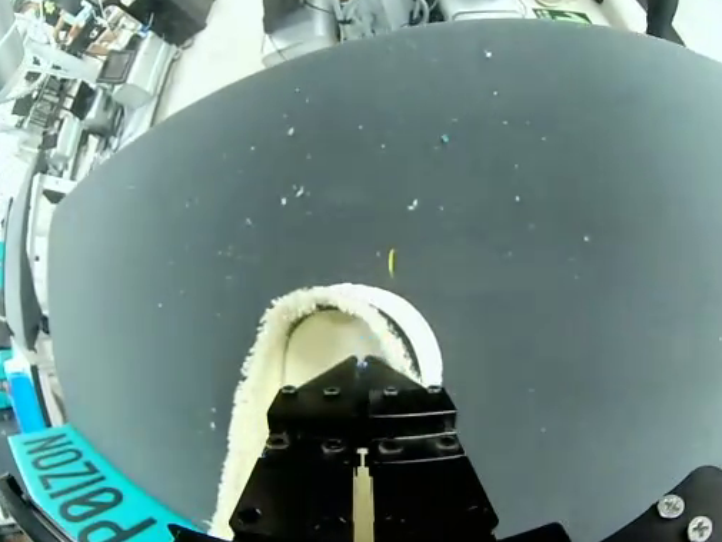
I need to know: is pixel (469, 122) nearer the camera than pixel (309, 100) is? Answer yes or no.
yes
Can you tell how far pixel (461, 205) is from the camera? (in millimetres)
132 millimeters
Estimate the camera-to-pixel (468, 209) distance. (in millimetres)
131 millimeters
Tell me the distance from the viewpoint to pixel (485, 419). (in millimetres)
125 millimeters
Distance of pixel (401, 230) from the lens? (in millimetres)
140 millimeters
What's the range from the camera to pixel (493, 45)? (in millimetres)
125 millimeters
